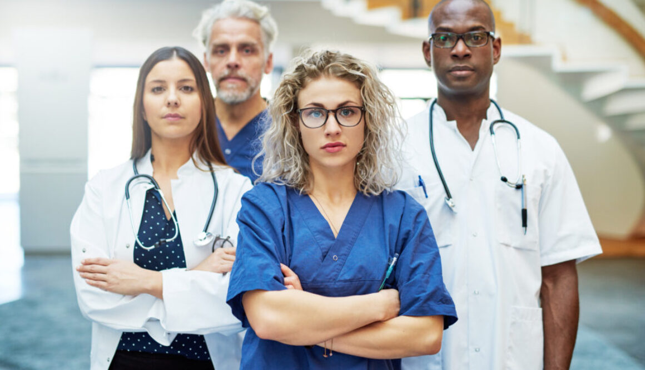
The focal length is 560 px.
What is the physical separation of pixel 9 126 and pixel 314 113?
1082 cm

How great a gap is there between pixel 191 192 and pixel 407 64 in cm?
702

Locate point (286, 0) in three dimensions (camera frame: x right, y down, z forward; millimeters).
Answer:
(-433, -2192, 6664)

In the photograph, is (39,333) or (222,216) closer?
(222,216)

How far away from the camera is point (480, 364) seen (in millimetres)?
1476

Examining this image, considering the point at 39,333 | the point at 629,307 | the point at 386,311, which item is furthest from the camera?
the point at 629,307

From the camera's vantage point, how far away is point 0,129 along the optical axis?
409 inches

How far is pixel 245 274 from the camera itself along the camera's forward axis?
46.9 inches

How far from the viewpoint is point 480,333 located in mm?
1487

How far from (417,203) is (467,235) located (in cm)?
23

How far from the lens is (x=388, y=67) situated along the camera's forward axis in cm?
832

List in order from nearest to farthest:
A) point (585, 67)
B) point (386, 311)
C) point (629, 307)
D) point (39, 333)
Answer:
point (386, 311)
point (39, 333)
point (629, 307)
point (585, 67)

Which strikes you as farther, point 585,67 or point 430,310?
point 585,67

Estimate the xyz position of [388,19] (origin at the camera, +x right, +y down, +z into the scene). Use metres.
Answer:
(0.73, -1.82, 6.18)

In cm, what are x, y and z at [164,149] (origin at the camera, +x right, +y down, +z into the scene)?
(-46, -10, 163)

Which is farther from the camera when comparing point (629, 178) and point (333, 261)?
point (629, 178)

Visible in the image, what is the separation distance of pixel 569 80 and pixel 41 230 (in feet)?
19.7

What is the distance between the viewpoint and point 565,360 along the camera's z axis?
1.50m

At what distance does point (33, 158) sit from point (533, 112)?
5856mm

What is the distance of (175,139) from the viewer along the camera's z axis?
1.62m

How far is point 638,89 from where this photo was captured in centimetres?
545

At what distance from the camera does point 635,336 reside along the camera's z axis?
3.92 metres

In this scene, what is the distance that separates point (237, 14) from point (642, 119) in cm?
528
